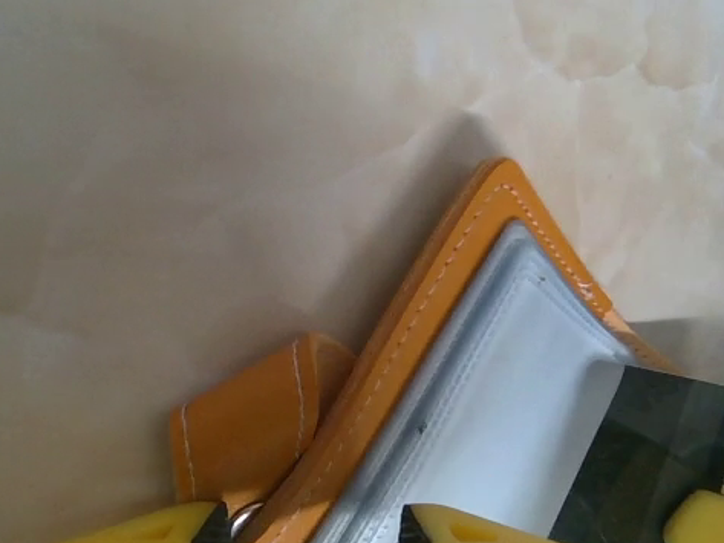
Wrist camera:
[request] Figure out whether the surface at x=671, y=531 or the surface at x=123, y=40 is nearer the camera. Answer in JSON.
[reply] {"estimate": "surface at x=123, y=40"}
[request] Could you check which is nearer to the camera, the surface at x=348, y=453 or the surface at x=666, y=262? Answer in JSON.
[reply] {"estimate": "surface at x=348, y=453"}
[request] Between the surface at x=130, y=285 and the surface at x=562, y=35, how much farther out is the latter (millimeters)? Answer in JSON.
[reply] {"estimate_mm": 35}
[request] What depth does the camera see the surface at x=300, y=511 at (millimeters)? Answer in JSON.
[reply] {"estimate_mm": 90}
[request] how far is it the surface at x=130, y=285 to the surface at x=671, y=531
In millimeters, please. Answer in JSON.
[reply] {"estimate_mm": 141}
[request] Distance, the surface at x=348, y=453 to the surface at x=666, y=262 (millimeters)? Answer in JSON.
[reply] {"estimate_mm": 100}
